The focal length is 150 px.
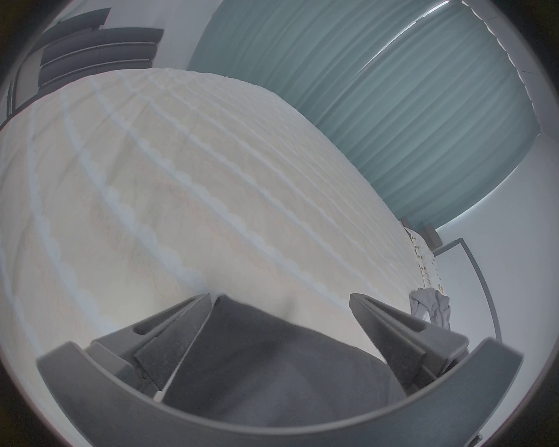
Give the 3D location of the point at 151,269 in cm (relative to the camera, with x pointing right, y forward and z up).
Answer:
(-10.5, 10.1, -3.8)

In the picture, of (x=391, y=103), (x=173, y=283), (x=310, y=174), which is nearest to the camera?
(x=173, y=283)

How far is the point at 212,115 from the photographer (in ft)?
0.870

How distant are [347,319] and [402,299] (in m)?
0.341

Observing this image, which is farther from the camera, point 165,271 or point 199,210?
point 199,210

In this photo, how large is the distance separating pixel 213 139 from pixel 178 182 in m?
0.121

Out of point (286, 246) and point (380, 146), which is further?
point (380, 146)

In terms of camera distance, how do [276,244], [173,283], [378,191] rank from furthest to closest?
[378,191], [276,244], [173,283]

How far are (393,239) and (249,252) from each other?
71.3 cm

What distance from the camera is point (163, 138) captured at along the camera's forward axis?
16.7 centimetres

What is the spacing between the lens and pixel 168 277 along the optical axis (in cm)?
10.6

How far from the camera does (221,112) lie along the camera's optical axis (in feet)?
0.959

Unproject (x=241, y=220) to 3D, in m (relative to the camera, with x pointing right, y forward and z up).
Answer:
(-0.044, 0.180, 0.004)

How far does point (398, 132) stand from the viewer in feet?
2.785

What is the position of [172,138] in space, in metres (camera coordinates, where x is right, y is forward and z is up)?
(-0.155, 0.177, 0.126)

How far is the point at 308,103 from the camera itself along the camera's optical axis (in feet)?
3.331

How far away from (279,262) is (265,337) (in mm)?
86

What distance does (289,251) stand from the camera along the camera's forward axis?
19.9 centimetres

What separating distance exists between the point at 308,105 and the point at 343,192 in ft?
3.382

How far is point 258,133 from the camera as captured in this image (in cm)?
32.9

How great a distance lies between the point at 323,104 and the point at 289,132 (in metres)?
0.875

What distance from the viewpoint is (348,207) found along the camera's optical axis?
0.410 m
